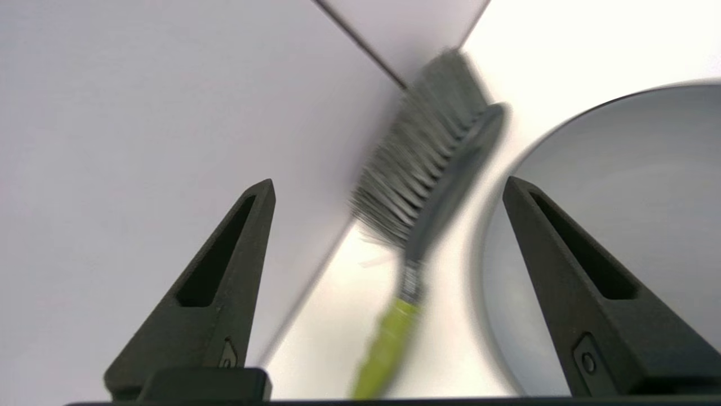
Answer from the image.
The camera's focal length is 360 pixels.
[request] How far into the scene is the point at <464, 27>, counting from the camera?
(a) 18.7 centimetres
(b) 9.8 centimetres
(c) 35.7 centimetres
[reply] (c)
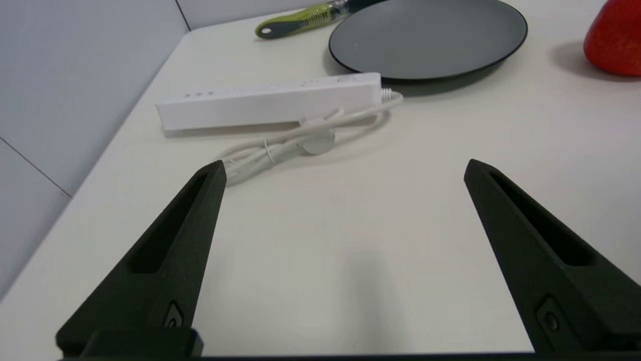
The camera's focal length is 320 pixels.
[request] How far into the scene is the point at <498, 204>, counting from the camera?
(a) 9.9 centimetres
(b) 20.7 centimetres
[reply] (a)
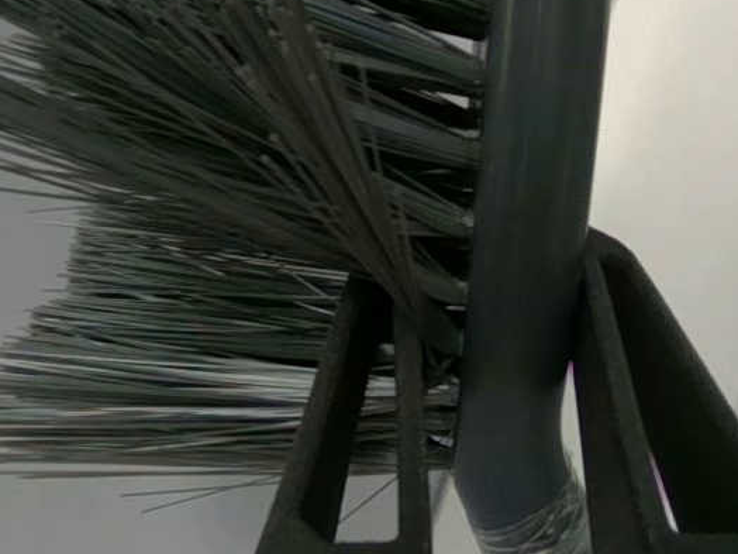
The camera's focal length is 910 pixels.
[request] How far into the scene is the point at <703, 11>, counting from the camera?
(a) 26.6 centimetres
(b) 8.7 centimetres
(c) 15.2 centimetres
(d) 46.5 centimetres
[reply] (a)
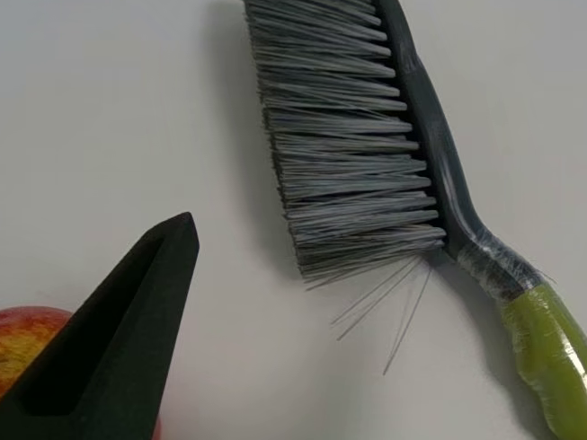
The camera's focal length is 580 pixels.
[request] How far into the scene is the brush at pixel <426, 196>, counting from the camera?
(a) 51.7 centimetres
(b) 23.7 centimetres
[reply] (b)
